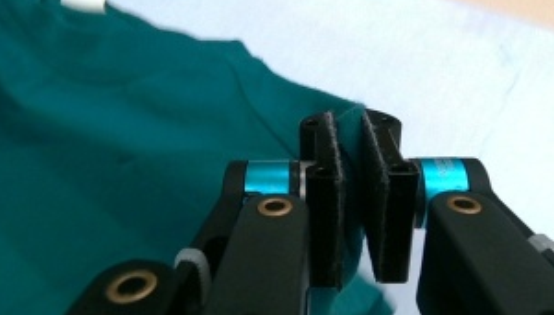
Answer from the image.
Seen from the camera, point [288, 43] lies at a depth of 28 cm.
Going straight from point [442, 271] to point [288, 43] covers 24 cm.
The estimated depth of point [442, 271] from the camera is 7 cm.
Point [188, 221] sits 21 cm from the camera.
